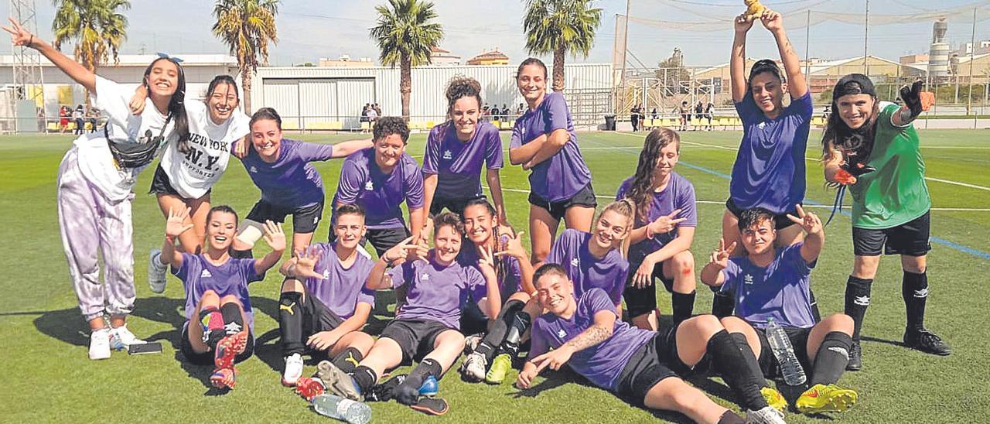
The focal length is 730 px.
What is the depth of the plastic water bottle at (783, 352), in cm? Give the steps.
Edges: (770, 318), (797, 386)
True size: about 41.6 cm
Size in pixels = sqrt((797 - 770)^2 + (386 - 318)^2) = 73 px
Distance = focal length * true size / size in pixels = 730 * 41.6 / 73 = 416.0 cm
